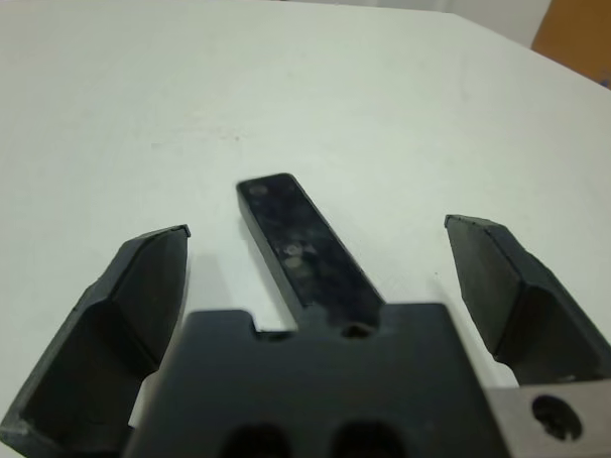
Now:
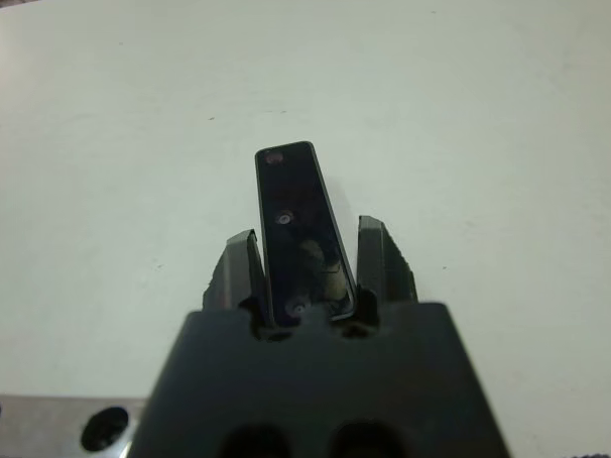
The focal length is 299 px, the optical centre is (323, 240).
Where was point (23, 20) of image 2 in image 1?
out of view
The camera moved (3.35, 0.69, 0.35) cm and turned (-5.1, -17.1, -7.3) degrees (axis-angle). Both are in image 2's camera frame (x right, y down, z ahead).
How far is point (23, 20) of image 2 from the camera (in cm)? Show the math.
Match in image 1: out of view, so can't triangulate
Depth by eye ≈ 31.6 cm
